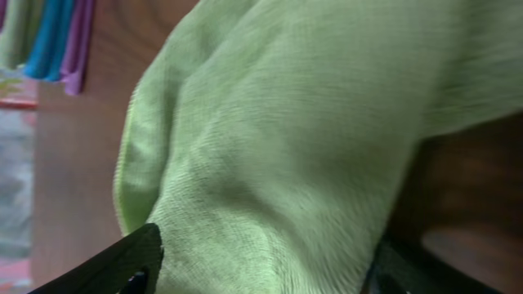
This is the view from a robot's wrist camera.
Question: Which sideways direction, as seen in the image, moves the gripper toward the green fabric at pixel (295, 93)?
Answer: Right

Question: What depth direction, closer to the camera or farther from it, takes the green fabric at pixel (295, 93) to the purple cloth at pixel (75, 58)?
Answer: Farther

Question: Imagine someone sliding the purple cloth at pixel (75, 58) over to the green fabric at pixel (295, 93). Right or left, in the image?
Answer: Right

